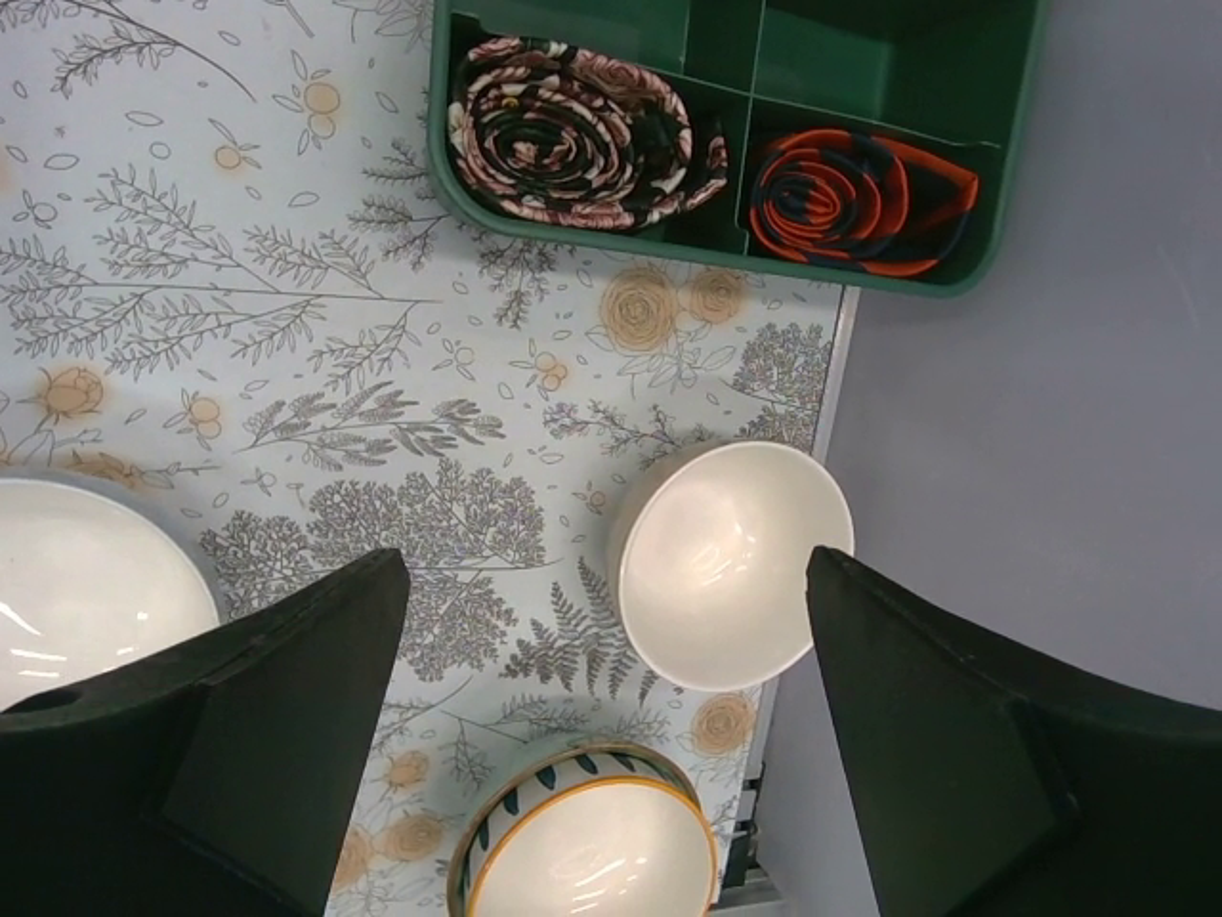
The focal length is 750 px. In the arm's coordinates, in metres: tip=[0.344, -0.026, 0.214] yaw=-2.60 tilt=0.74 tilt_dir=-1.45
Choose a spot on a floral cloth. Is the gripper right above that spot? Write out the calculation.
Floral cloth: pixel (569, 134)
Going straight down, the gripper lands at: (450, 422)
Gap right in the picture ≈ 0.043 m
Gap up in the picture ≈ 0.114 m
Picture right, in the arm's axes = (cos(yaw), sin(yaw)) = (cos(-2.60), sin(-2.60)) = (-0.857, -0.516)
Picture up, in the arm's axes = (-sin(yaw), cos(yaw)) = (0.516, -0.857)
Move = gap right * picture right + gap up * picture up = 0.043 * (-0.857, -0.516) + 0.114 * (0.516, -0.857) = (0.022, -0.120) m
New position = tip + move = (0.344, -0.026) + (0.022, -0.120) = (0.366, -0.146) m
Length of the move = sqrt(0.022^2 + (-0.120)^2) = 0.122 m
Lined up (within 0.02 m)? 0.122 >= 0.02, so no
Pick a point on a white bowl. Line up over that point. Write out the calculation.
White bowl: pixel (718, 530)
Going straight down, the gripper lands at: (450, 422)
Gap right in the picture ≈ 0.135 m
Gap up in the picture ≈ -0.063 m
Picture right, in the arm's axes = (cos(yaw), sin(yaw)) = (cos(-2.60), sin(-2.60)) = (-0.857, -0.516)
Picture up, in the arm's axes = (-sin(yaw), cos(yaw)) = (0.516, -0.857)
Move = gap right * picture right + gap up * picture up = 0.135 * (-0.857, -0.516) + (-0.063) * (0.516, -0.857) = (-0.148, -0.016) m
New position = tip + move = (0.344, -0.026) + (-0.148, -0.016) = (0.196, -0.042) m
Length of the move = sqrt((-0.148)^2 + (-0.016)^2) = 0.149 m
Lined up to begin with (within 0.02 m)? 0.149 >= 0.02, so no
